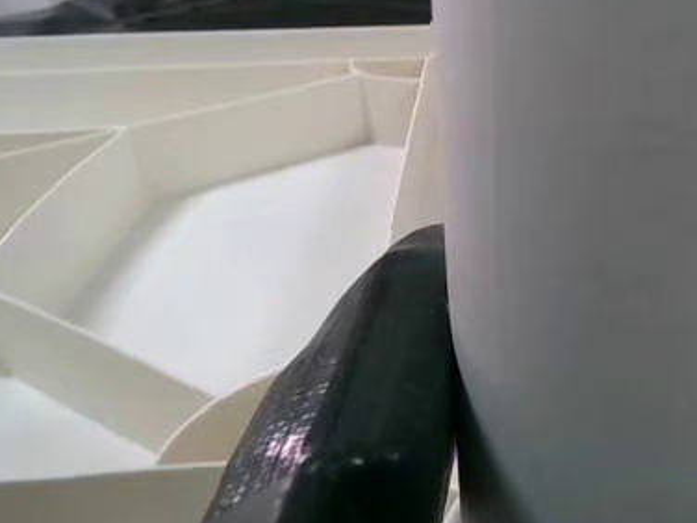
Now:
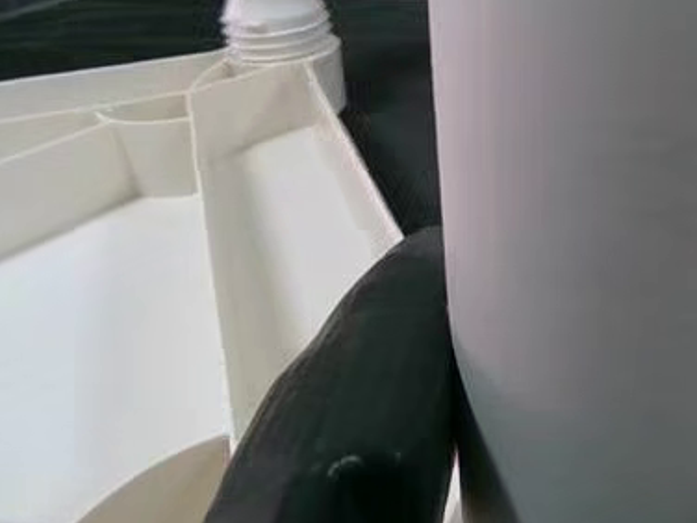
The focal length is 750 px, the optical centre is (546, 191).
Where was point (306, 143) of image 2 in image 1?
hidden
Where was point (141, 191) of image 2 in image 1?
[373, 138]
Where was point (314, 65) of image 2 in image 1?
hidden
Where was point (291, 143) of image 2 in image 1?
hidden
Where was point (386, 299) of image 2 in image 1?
on the gripper
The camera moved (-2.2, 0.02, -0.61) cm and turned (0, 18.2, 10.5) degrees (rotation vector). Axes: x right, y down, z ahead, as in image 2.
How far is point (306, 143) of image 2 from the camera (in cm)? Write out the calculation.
Same point in image 1: hidden, so can't triangulate
Estimated depth ≈ 36.4 cm
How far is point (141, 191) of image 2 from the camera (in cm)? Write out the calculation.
Same point in image 1: (373, 138)
Lens distortion: small
With the camera's turn undone = (373, 138) rotated by (0, -18.2, -10.5) degrees = (85, 192)
Disparity in x = 85 − 141 = -56 px
Pixels from centre = 85 − 546 = -461 px
Depth = (focal length × move right − pixels from centre × move ahead) ÷ disparity = (750 × (-2.2) − (-461) × (-0.61)) ÷ (-56) = (-1650 − 281.21) ÷ (-56) = -1931.21 ÷ (-56) = 34.5 cm
